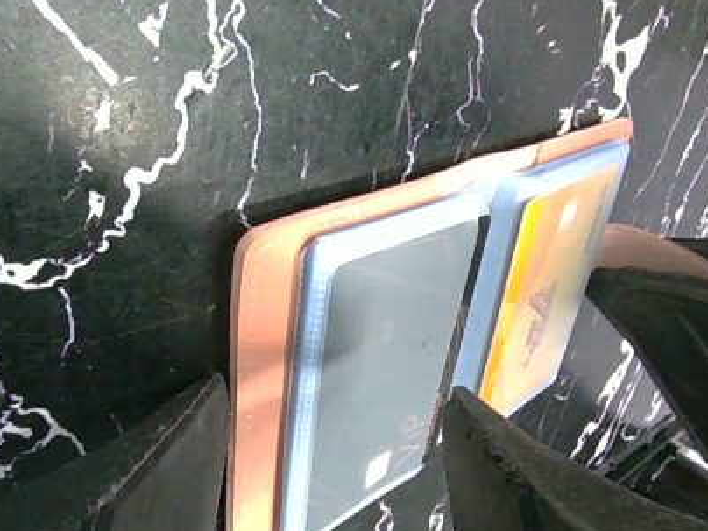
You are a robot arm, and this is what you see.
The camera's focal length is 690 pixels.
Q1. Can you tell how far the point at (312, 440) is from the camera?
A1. 6.5 in

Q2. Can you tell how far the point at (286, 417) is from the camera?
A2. 6.3 in

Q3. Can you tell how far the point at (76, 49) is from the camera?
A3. 3.9 in

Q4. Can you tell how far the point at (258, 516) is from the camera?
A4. 6.7 in

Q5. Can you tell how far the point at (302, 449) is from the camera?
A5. 6.5 in

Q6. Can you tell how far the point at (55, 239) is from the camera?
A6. 4.2 in

